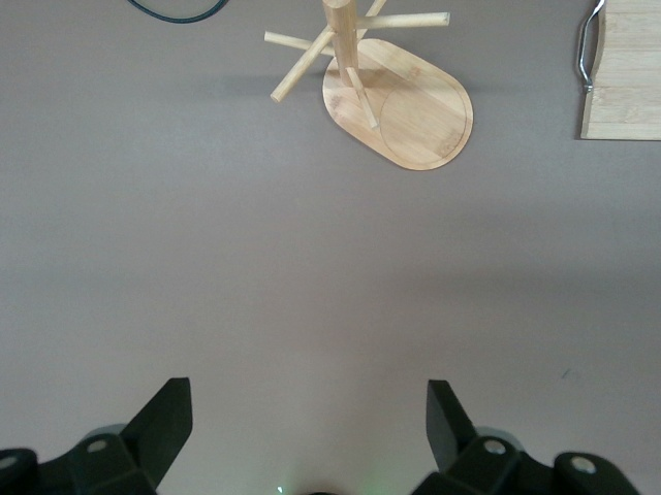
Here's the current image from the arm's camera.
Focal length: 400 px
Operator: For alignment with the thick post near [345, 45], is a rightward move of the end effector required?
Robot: yes
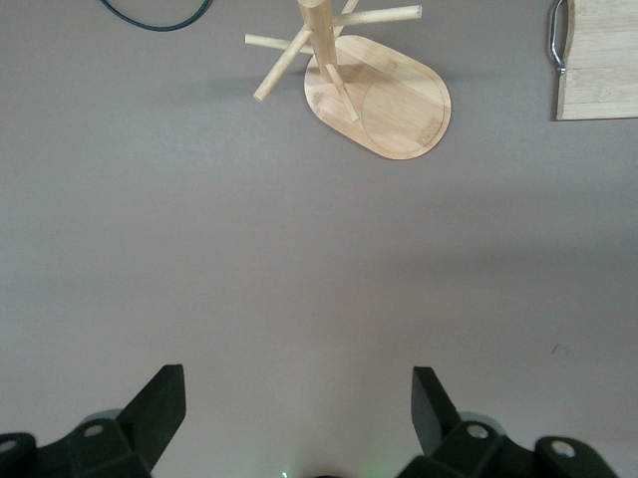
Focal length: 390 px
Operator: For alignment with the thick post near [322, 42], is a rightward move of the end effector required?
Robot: yes
